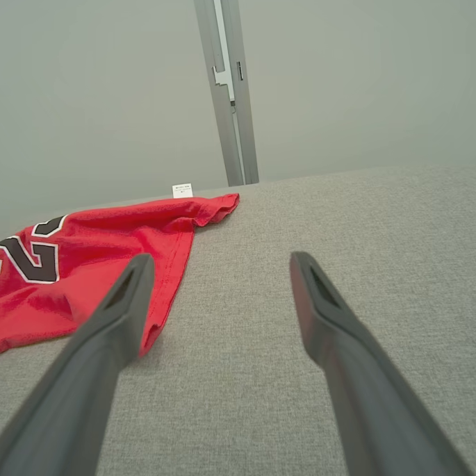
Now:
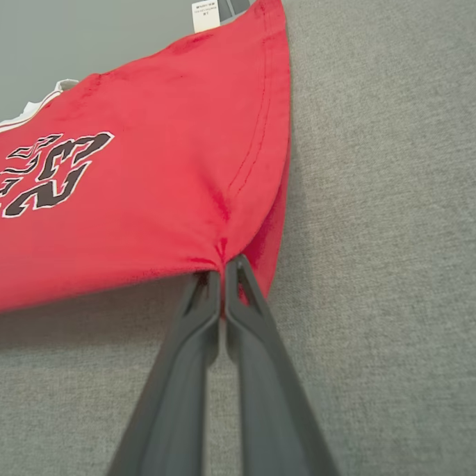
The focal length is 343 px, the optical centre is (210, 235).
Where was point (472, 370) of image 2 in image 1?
out of view
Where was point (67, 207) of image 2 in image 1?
hidden
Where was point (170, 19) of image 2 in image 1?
[192, 163]
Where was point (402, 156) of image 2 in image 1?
[392, 332]
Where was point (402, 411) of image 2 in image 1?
out of view
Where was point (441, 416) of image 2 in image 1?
out of view
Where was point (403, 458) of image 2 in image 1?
out of view
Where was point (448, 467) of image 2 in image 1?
out of view
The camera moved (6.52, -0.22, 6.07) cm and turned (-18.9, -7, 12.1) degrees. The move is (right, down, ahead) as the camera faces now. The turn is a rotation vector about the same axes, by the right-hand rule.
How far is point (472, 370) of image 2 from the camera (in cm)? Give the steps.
Match in image 1: out of view, so can't triangulate
Depth ~ 10.9 cm
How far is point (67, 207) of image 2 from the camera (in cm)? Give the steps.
Match in image 1: hidden, so can't triangulate
Depth ~ 22.1 cm
